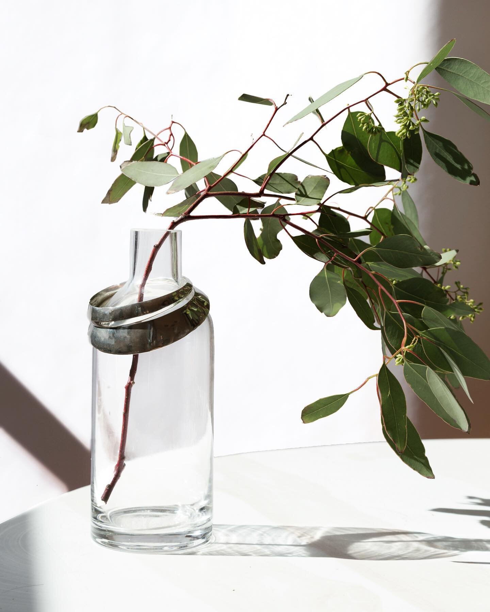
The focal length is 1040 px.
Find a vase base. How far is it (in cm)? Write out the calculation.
Location: (150, 529)
Opposite edges: (92, 528), (212, 532)
Size in pixels = √((212 - 92)² + (532 - 528)²) = 120 px
Real size ≈ 9.7 cm
Distance from the camera = focal length × real size / size in pixels = 1040 × 9.7 / 120 = 84.1 cm
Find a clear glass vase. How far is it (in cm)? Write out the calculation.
Location: (152, 406)
Opposite edges: (152, 232), (152, 550)
Size in pixels = 550 - 232 = 318 px
Real size ≈ 25.8 cm
Distance from the camera = focal length × real size / size in pixels = 1040 × 25.8 / 318 = 84.4 cm
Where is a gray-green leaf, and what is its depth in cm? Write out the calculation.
Location: (392, 407)
Opposite edges: (383, 363), (402, 452)
Size in pixels = √((402 - 383)² + (452 - 363)²) = 91 px
Real size ≈ 7.1 cm
Distance from the camera = focal length × real size / size in pixels = 1040 × 7.1 / 91 = 81.1 cm
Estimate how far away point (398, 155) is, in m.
0.853
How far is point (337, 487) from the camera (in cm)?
102.0
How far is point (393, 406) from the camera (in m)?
0.811
